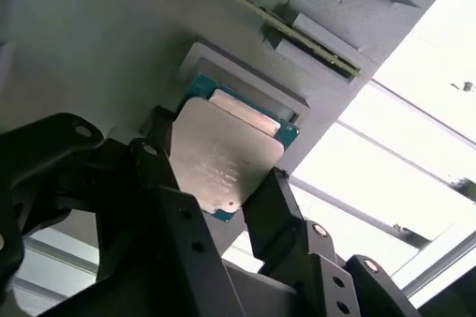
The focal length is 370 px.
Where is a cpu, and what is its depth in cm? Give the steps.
Pixel: (225, 151)
Edge pixels: (172, 124), (264, 177)
Size in pixels = sqrt((264 - 172)**2 + (177 - 124)**2) = 106 px
Physical size ~ 4.2 cm
Distance = focal length * physical size / size in pixels = 370 * 4.2 / 106 = 14.7 cm
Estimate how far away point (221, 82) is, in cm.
15.2
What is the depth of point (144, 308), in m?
0.07
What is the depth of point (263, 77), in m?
0.16
